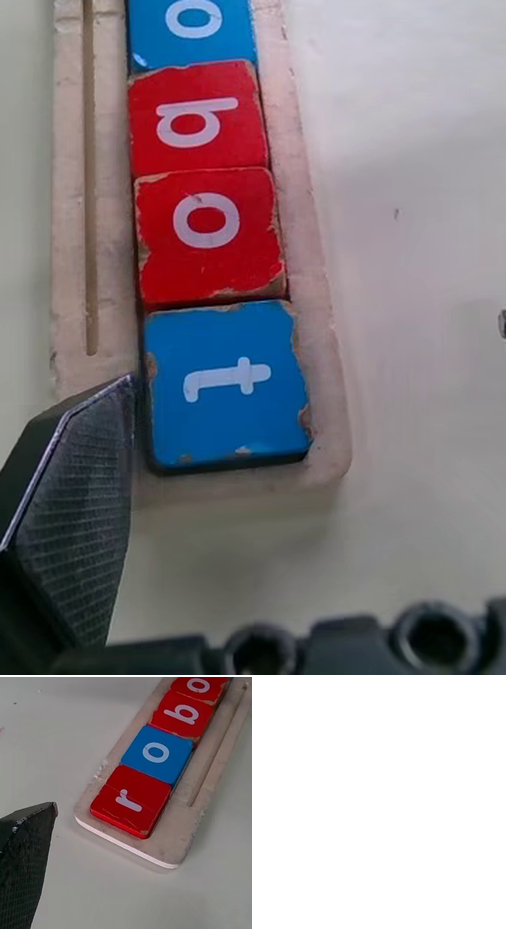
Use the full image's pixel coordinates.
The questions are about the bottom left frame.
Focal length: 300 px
The spot at pixel (132, 759) vs the spot at pixel (242, 688), which is nearer the lens?
The spot at pixel (132, 759)
If I'm looking through this camera, how far away is the wooden tray near (218, 737)?
0.179 m
In this picture, how far from the camera is the spot at pixel (10, 832)?
0.072 m
